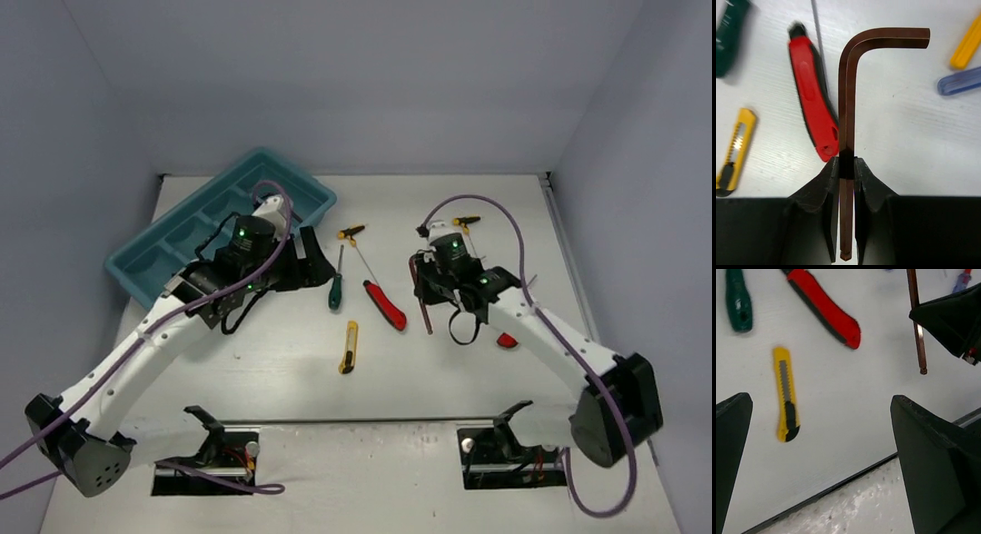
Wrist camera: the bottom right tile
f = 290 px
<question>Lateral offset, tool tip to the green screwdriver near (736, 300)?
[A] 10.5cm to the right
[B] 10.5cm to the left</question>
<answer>B</answer>
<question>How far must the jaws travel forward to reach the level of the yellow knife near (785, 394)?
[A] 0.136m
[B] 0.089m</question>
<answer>A</answer>
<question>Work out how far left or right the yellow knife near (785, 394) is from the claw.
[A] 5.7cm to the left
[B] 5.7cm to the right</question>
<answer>A</answer>
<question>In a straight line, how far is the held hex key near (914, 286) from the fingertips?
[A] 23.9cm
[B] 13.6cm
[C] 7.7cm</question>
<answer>A</answer>
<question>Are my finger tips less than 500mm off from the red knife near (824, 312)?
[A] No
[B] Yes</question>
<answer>B</answer>
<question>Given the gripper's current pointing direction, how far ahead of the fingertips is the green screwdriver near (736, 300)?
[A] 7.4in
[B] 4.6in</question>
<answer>A</answer>
